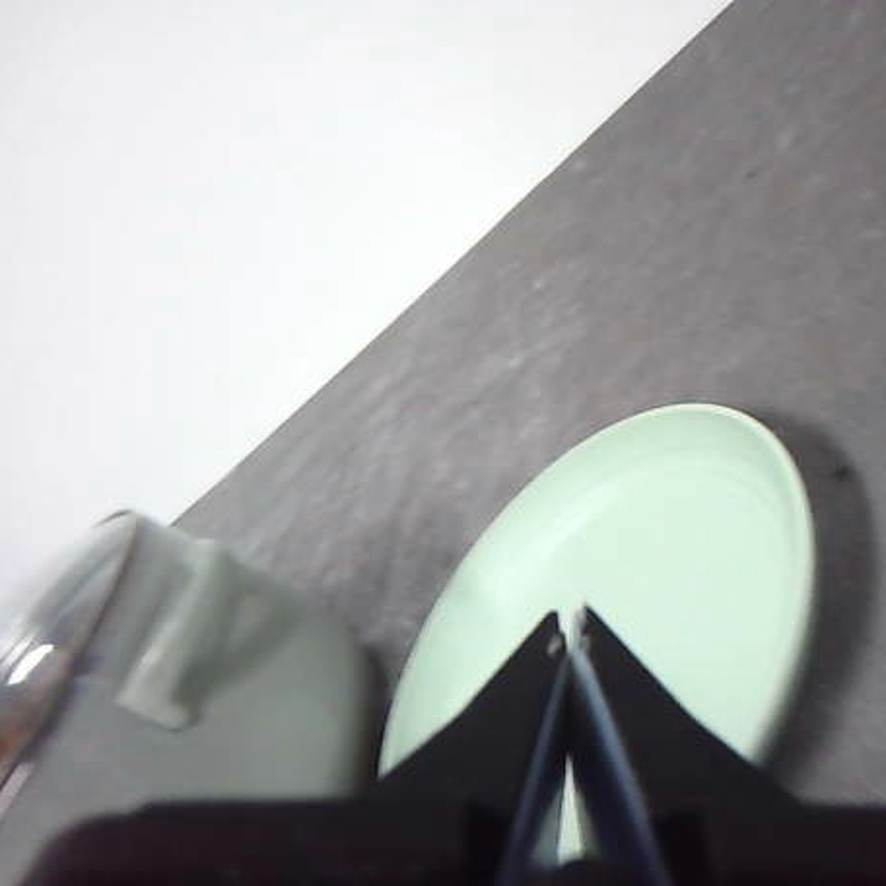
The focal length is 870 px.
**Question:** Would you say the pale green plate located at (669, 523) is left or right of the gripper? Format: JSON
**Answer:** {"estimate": "right"}

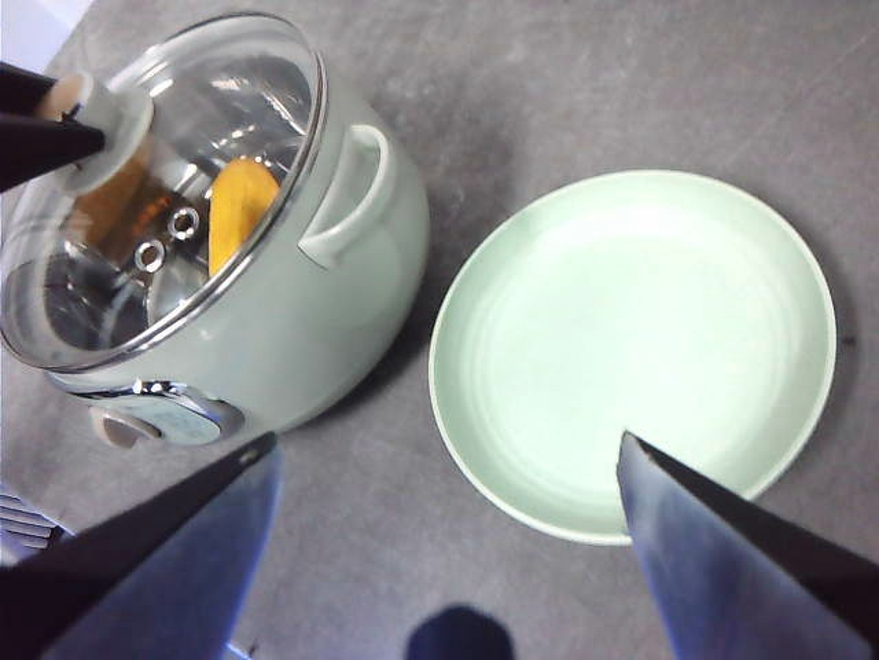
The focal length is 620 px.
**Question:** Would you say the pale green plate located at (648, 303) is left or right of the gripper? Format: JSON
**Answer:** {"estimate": "right"}

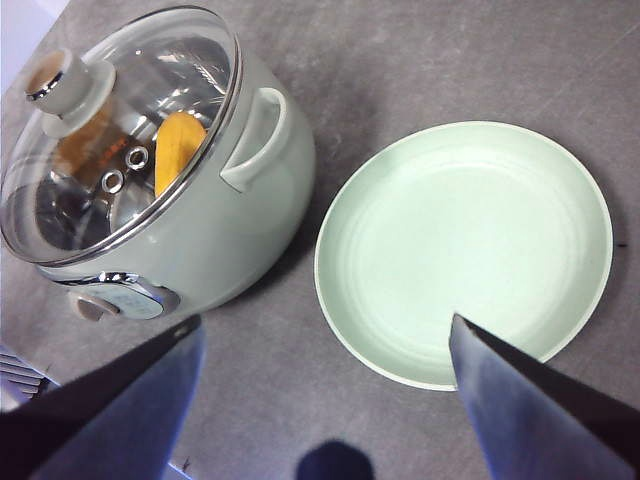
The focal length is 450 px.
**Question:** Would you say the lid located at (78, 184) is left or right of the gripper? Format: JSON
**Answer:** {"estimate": "left"}

